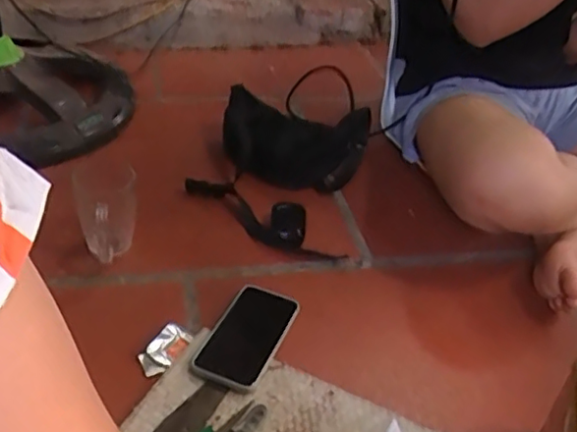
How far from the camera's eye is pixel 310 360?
0.744m

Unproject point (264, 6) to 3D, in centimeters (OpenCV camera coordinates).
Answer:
(-5.4, -48.0, 143.1)

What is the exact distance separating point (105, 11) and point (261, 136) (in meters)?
0.520

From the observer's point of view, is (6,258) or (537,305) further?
(537,305)

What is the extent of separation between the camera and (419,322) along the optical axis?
79.7cm

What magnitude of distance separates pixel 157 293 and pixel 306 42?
827 mm

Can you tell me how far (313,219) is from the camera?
91.0cm

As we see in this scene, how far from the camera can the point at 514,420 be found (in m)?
0.690

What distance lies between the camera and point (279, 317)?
79.5 centimetres

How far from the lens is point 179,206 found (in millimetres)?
922

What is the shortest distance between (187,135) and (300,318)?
42.2cm

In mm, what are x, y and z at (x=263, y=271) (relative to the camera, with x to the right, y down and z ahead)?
(-33, 74, 832)

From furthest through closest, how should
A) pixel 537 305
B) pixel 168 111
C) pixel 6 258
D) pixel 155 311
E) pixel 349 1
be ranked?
pixel 349 1, pixel 168 111, pixel 537 305, pixel 155 311, pixel 6 258

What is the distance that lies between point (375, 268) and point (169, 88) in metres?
0.588

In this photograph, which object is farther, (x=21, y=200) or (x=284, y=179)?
(x=284, y=179)

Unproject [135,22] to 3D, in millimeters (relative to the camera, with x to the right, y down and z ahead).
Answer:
(-322, -408, 1303)

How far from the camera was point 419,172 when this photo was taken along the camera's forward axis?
989mm

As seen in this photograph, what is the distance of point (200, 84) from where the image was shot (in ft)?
4.100

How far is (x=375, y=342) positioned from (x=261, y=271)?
0.177 m

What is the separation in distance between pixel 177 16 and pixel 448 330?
877 mm

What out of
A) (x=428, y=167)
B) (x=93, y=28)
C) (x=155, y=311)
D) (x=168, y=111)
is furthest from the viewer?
(x=93, y=28)

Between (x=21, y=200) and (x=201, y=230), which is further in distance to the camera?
(x=201, y=230)

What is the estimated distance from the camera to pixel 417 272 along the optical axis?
878 mm
